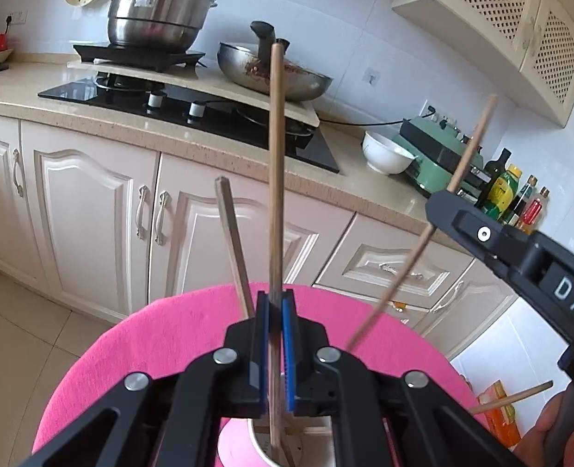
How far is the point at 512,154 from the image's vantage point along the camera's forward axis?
0.95 m

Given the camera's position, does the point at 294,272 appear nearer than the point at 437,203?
No

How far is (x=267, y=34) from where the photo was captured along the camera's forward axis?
35.9cm

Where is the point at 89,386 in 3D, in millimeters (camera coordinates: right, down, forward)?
(-182, 144, 189)

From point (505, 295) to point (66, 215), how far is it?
54.87 inches

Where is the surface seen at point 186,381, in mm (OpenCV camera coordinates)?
(-26, 40, 65)

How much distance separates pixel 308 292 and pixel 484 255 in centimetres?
32.6

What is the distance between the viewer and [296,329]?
0.310 ft

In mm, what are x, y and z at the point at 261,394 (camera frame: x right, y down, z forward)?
(-6, 44, 69)

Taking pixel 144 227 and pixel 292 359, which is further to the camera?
pixel 144 227

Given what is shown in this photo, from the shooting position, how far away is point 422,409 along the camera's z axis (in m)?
0.06

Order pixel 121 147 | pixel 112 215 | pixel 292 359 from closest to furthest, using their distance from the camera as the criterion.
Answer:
pixel 292 359, pixel 121 147, pixel 112 215

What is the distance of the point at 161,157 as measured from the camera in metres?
0.50

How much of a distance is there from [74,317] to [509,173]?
5.301ft

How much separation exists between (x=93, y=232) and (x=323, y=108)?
870mm

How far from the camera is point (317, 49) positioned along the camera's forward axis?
0.86 metres

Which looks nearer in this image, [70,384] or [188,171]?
[70,384]

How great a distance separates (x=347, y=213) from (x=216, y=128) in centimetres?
32.3

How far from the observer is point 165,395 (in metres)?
0.07

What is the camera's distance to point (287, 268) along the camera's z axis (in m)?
0.67

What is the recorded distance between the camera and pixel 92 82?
0.59 m

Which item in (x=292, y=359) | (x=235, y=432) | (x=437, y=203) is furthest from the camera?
(x=235, y=432)

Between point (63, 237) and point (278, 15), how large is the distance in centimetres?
99.1
